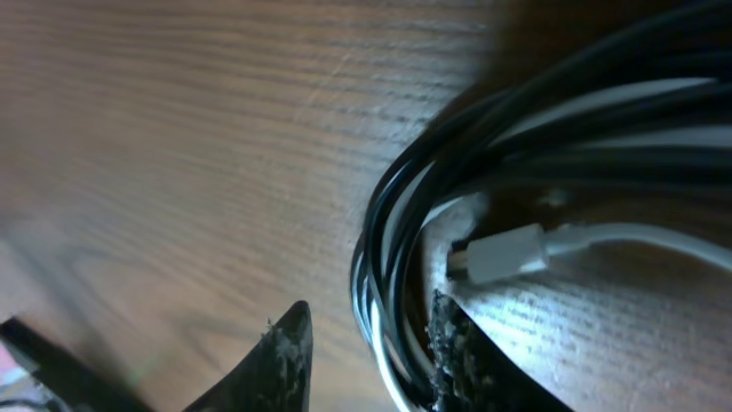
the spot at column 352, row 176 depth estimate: 10 cm
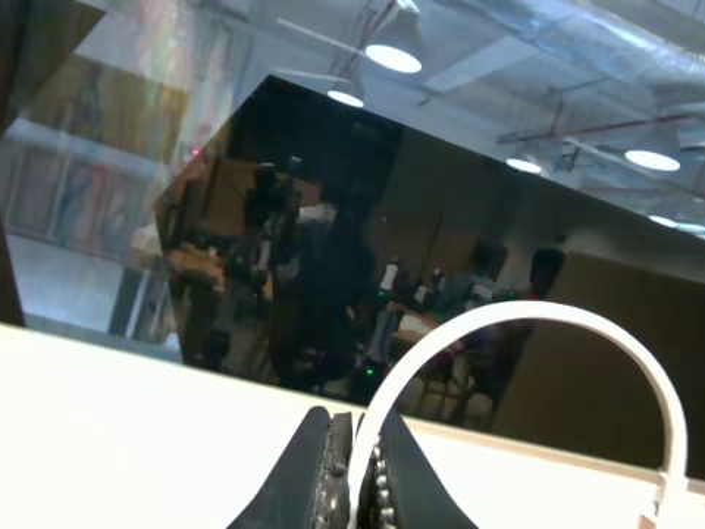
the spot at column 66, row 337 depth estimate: 65 cm
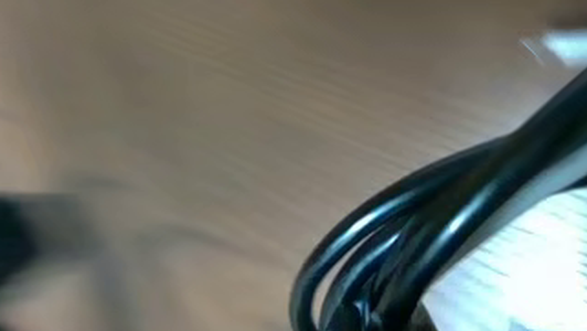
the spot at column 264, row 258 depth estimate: 29 cm
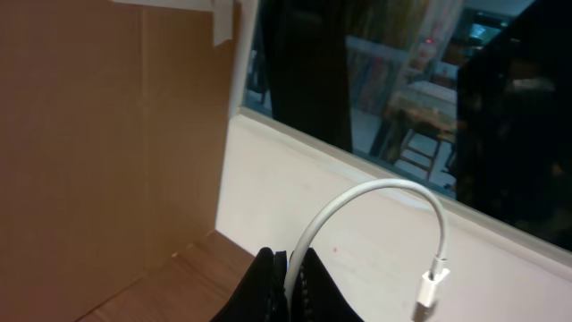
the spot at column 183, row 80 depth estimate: 55 cm
